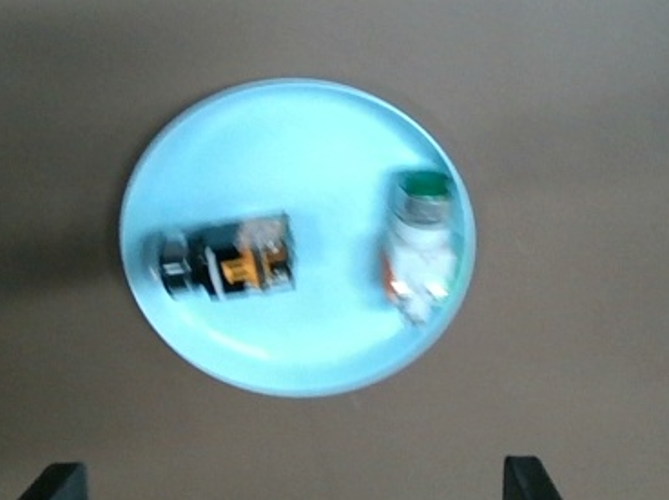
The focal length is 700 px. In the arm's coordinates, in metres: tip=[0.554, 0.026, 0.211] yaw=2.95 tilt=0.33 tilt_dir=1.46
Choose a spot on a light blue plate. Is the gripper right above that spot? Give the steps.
Light blue plate: at (287, 136)
Going straight down, the gripper lands at: (310, 154)
Gap right in the image ≈ -0.012 m
Gap up in the image ≈ 0.010 m
Image right, in the arm's axes = (cos(yaw), sin(yaw)) = (cos(2.95), sin(2.95)) = (-0.982, 0.190)
Image up, in the arm's axes = (-sin(yaw), cos(yaw)) = (-0.190, -0.982)
Move = gap right × image right + gap up × image up = -0.012 × (-0.982, 0.190) + 0.010 × (-0.190, -0.982) = (0.010, -0.012) m
Target = tip + move = (0.554, 0.026) + (0.010, -0.012) = (0.564, 0.014) m
Distance to move = √(0.010² + (-0.012)²) = 0.016 m
Lined up (within 0.02 m)? 0.016 < 0.02, so yes
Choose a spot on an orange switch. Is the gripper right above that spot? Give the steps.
Orange switch: at (231, 259)
Going straight down, the gripper lands at: (310, 154)
Gap right in the image ≈ -0.042 m
Gap up in the image ≈ -0.045 m
Image right, in the arm's axes = (cos(yaw), sin(yaw)) = (cos(2.95), sin(2.95)) = (-0.982, 0.190)
Image up, in the arm's axes = (-sin(yaw), cos(yaw)) = (-0.190, -0.982)
Move = gap right × image right + gap up × image up = -0.042 × (-0.982, 0.190) + (-0.045) × (-0.190, -0.982) = (0.050, 0.036) m
Target = tip + move = (0.554, 0.026) + (0.050, 0.036) = (0.604, 0.062) m
Distance to move = √(0.050² + 0.036²) = 0.062 m
Lined up (within 0.02 m)? 0.062 ≥ 0.02, so no
